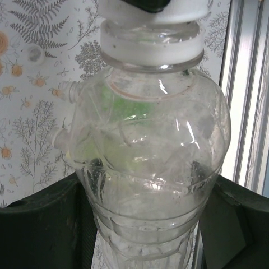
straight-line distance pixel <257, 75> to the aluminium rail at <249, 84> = 1.9 cm.
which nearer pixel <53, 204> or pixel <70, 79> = Pixel <53, 204>.
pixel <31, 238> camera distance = 6.3 cm.
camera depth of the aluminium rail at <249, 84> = 33.5 cm.
